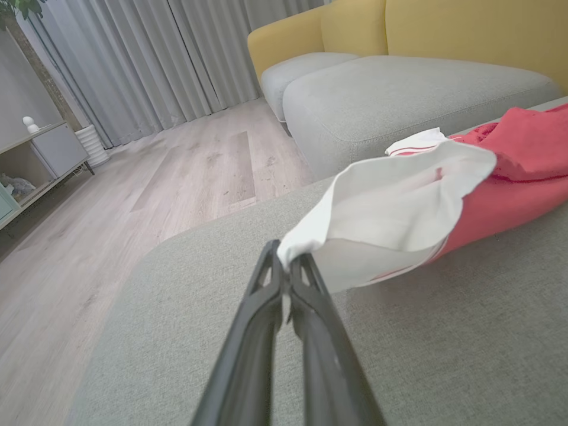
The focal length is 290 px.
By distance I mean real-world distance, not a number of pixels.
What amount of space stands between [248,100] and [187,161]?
1.74m

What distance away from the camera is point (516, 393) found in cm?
15.7

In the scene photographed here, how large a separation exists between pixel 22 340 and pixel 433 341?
4.175 ft

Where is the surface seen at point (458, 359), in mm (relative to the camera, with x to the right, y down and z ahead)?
(114, 96, 180)

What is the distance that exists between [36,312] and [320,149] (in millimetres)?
1199

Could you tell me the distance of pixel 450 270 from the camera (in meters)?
0.23

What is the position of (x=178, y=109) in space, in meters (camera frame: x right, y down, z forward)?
(-1.258, -1.238, 3.488)

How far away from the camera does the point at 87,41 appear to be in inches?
119.52

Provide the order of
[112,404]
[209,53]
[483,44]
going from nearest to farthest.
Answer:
1. [112,404]
2. [483,44]
3. [209,53]

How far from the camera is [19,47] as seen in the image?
249.7cm

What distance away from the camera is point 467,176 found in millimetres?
134

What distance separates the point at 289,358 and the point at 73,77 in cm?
410.9

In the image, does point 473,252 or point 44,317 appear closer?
point 473,252

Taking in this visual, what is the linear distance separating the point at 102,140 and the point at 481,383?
4195mm

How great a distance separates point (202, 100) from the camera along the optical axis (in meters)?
3.47

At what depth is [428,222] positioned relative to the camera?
0.429ft

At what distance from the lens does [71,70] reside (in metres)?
3.14

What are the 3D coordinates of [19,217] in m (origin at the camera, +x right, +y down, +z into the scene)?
(-2.076, 0.033, 2.188)

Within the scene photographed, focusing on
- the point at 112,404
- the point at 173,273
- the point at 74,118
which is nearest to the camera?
the point at 112,404

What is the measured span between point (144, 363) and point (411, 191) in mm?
273

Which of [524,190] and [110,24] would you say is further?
[110,24]

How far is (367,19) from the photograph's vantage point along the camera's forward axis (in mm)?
1593
